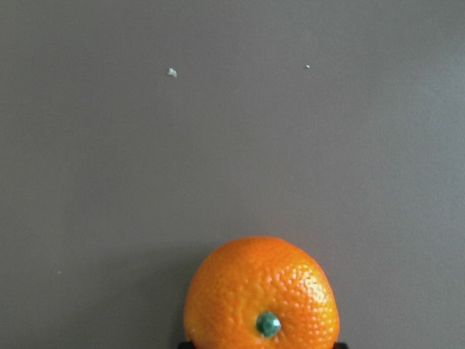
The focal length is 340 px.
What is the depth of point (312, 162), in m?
0.20
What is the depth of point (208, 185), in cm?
20.1
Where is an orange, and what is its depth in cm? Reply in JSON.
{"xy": [260, 294], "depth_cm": 12.9}
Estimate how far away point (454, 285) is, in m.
0.20
